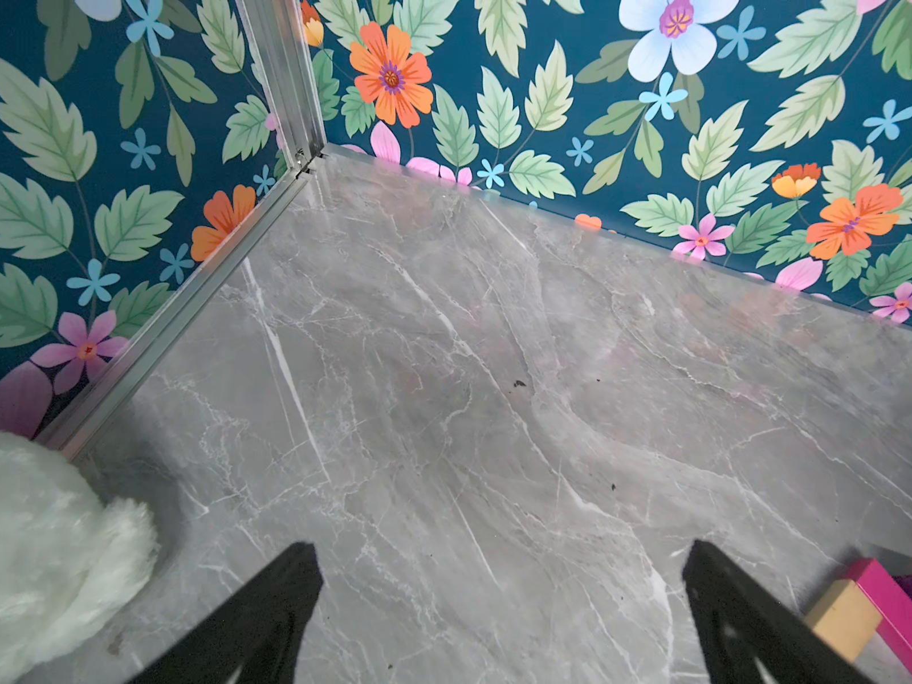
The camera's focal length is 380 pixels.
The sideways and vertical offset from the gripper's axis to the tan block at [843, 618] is 0.22 m right and 0.18 m down.
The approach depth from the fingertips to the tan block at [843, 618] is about 0.09 m.
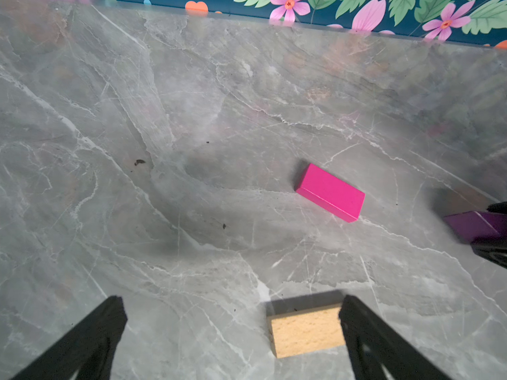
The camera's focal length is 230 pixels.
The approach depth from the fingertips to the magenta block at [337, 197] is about 0.13 m.
